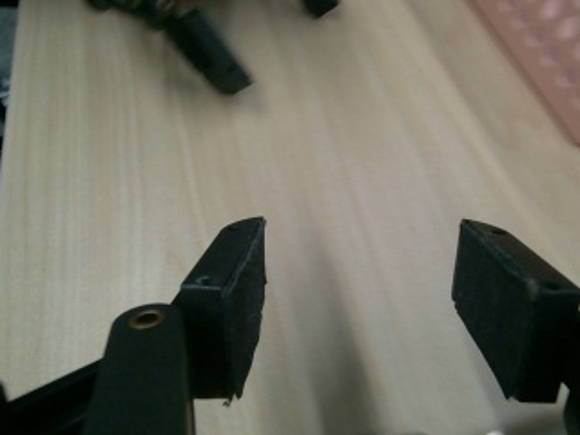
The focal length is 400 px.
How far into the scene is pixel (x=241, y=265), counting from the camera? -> 7.9 centimetres
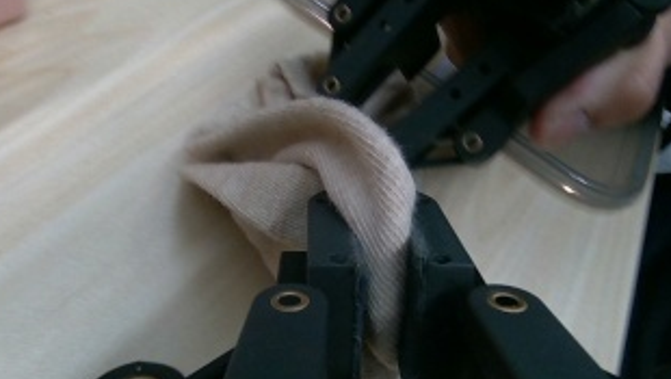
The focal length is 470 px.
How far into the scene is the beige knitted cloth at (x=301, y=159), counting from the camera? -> 12.4 centimetres
